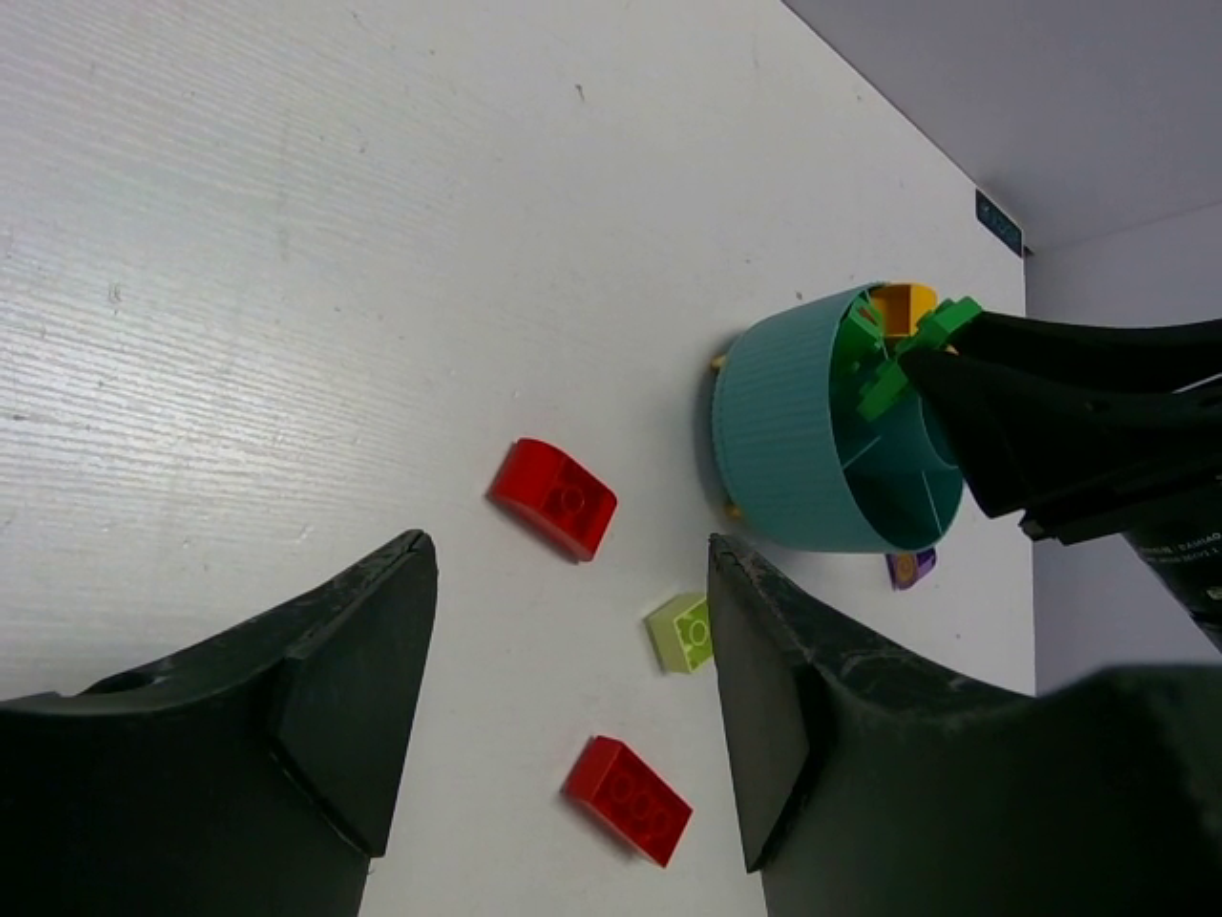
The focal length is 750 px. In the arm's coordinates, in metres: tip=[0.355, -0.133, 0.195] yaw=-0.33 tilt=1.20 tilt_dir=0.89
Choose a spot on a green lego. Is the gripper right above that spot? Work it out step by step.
Green lego: at (680, 631)
Going straight down, the gripper lands at: (271, 575)
Error right in the picture ~ 0.203 m
Error up in the picture ~ -0.024 m
Picture right, in the arm's axes = (cos(yaw), sin(yaw)) = (cos(-0.33), sin(-0.33)) = (0.946, -0.324)
Picture up, in the arm's axes = (-sin(yaw), cos(yaw)) = (0.324, 0.946)
Move = error right * picture right + error up * picture up = 0.203 * (0.946, -0.324) + (-0.024) * (0.324, 0.946) = (0.184, -0.088) m
Target = tip + move = (0.355, -0.133) + (0.184, -0.088) = (0.539, -0.221) m
Distance to move = sqrt(0.184**2 + (-0.088)**2) = 0.204 m
Lined up (within 0.02 m)? 0.204 >= 0.02, so no
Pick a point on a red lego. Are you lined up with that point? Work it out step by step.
Red lego: at (613, 784)
Going straight down, the gripper lands at: (271, 575)
Error right in the picture ~ 0.155 m
Error up in the picture ~ -0.093 m
Picture right, in the arm's axes = (cos(yaw), sin(yaw)) = (cos(-0.33), sin(-0.33)) = (0.946, -0.324)
Picture up, in the arm's axes = (-sin(yaw), cos(yaw)) = (0.324, 0.946)
Move = error right * picture right + error up * picture up = 0.155 * (0.946, -0.324) + (-0.093) * (0.324, 0.946) = (0.116, -0.138) m
Target = tip + move = (0.355, -0.133) + (0.116, -0.138) = (0.471, -0.271) m
Distance to move = sqrt(0.116**2 + (-0.138)**2) = 0.180 m
Lined up (within 0.02 m)? 0.180 >= 0.02, so no
